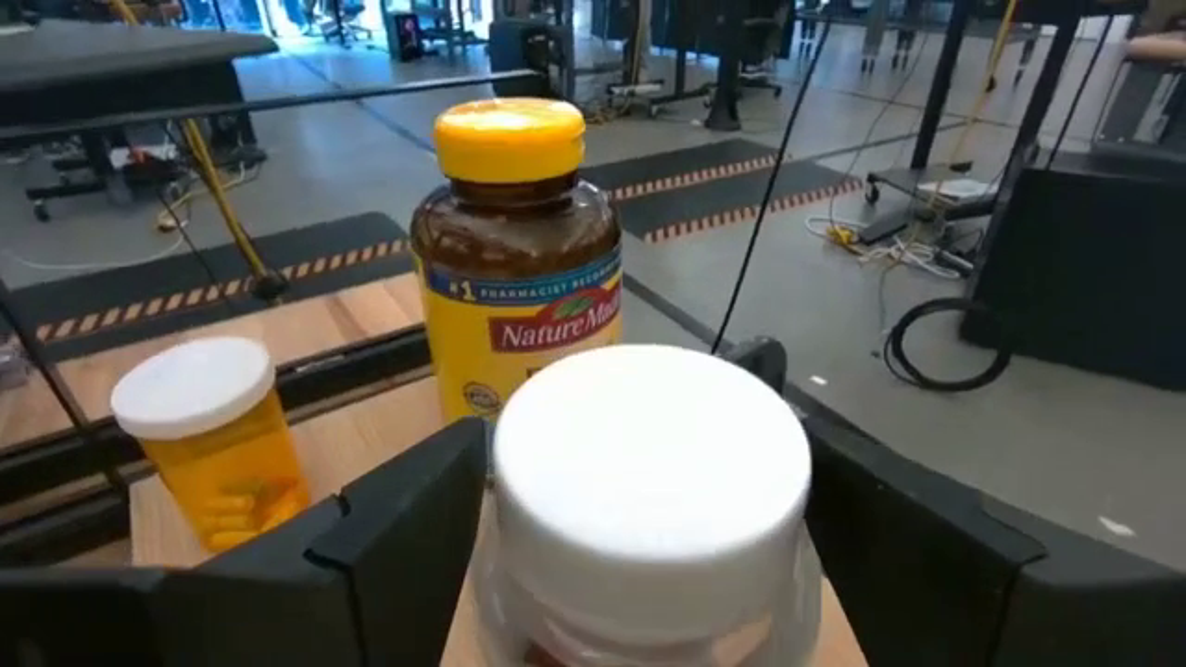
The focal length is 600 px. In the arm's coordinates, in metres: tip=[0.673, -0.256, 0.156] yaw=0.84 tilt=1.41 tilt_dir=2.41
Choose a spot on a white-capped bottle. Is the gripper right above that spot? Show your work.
White-capped bottle: pixel (647, 486)
Spot straight below the gripper: (646, 438)
Gap right in the image ~ -0.002 m
Gap up in the image ~ -0.023 m
Image right, in the arm's axes = (cos(yaw), sin(yaw)) = (cos(0.84), sin(0.84)) = (0.667, 0.745)
Image up, in the arm's axes = (-sin(yaw), cos(yaw)) = (-0.745, 0.667)
Move = gap right * image right + gap up * image up = -0.002 * (0.667, 0.745) + (-0.023) * (-0.745, 0.667) = (0.016, -0.017) m
Target = tip + move = (0.673, -0.256) + (0.016, -0.017) = (0.689, -0.273) m
Length of the move = sqrt(0.016**2 + (-0.017)**2) = 0.023 m
Lined up (within 0.02 m)? 0.023 >= 0.02, so no
